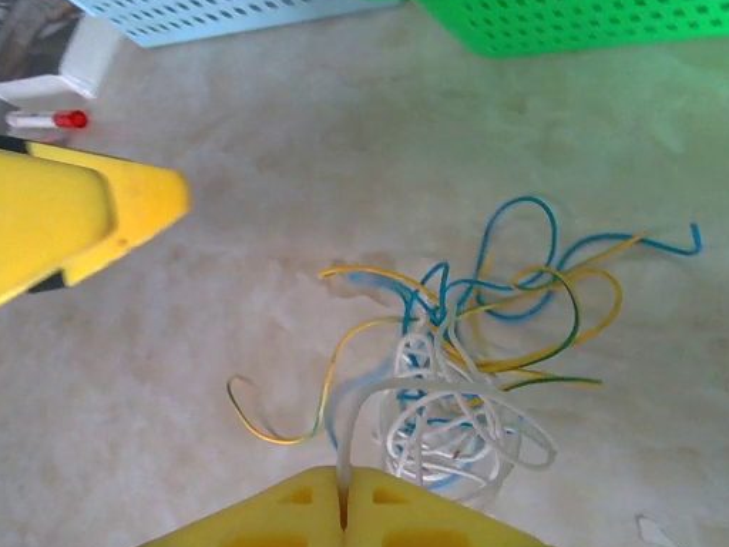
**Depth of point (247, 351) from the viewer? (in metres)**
Roughly 0.303 m from the viewpoint.

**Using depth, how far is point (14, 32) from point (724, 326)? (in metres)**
Approximately 0.666 m.

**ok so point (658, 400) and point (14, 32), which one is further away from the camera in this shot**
Farther: point (14, 32)

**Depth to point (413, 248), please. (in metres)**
0.272 m or so.

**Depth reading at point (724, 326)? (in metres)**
0.196 m, roughly.

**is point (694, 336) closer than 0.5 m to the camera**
Yep

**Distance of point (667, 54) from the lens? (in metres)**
About 0.241 m from the camera.

